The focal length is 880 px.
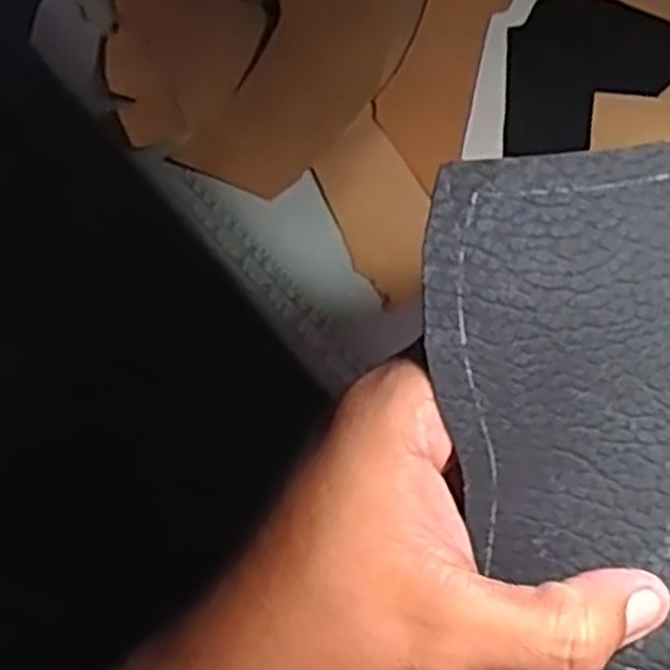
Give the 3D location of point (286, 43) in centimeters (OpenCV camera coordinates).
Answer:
(-2.5, -16.2, 51.4)

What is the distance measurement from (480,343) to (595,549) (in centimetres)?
6.9

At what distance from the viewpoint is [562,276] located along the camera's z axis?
224mm

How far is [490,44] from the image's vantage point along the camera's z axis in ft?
1.557

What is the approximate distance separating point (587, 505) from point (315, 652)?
0.084m

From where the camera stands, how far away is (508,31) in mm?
476

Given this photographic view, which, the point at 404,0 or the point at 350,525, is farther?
the point at 404,0

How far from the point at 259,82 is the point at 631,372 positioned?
344 mm

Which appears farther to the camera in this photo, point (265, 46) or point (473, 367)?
point (265, 46)

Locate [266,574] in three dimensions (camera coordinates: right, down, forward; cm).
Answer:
(-1.7, 6.1, 22.6)

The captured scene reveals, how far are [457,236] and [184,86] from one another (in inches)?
13.87

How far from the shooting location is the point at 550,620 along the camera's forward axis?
209 mm

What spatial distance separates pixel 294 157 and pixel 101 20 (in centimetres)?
16.9

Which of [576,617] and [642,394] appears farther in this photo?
[642,394]

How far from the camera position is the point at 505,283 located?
0.222 meters

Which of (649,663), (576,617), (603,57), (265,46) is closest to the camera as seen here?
(576,617)

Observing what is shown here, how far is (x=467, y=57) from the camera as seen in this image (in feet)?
1.555

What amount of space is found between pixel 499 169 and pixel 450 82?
271 mm

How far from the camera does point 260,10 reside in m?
0.544

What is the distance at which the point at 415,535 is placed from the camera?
0.221 meters

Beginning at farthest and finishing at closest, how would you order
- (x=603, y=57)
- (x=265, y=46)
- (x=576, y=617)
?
(x=265, y=46) → (x=603, y=57) → (x=576, y=617)

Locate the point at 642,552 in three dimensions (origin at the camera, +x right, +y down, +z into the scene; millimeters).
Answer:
(86, 61, 232)

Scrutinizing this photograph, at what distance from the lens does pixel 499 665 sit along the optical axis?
0.210 meters
